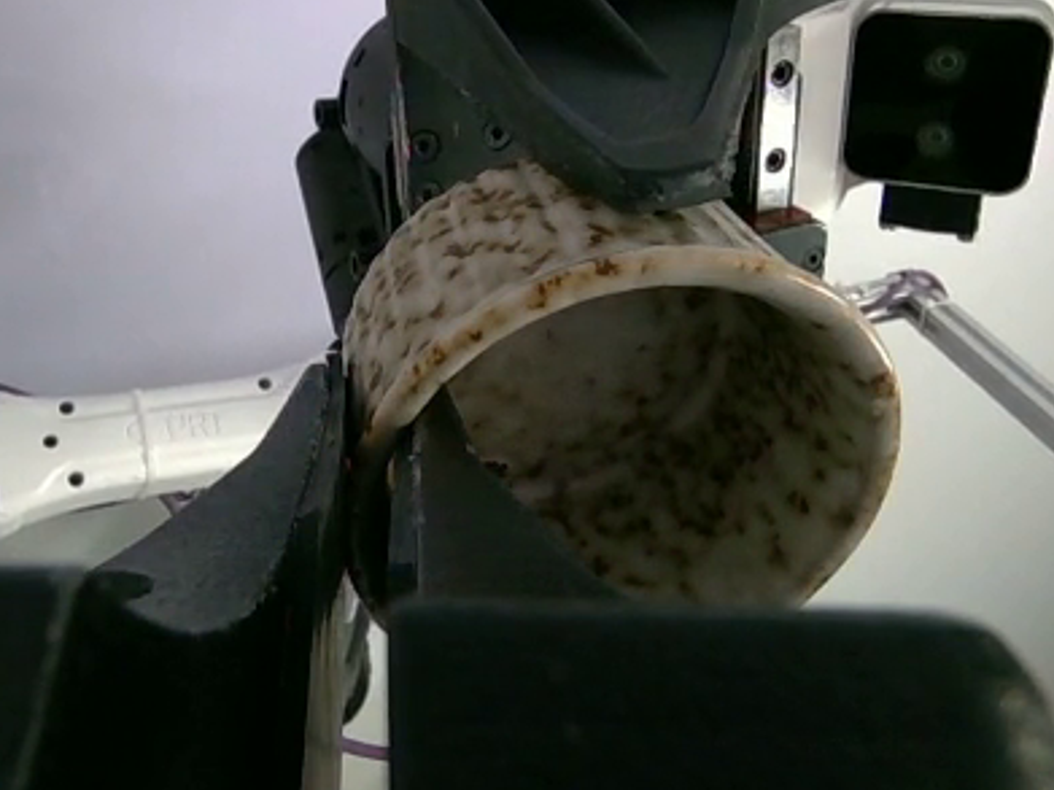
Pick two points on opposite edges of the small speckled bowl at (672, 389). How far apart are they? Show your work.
True size: about 7.4 cm
Edge pixels: (372, 264), (882, 490)
Apparent size = sqrt((882 - 372)^2 + (490 - 264)^2) = 558 px
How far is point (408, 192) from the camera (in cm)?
20.6
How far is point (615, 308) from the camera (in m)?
0.16
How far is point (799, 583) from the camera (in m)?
0.14
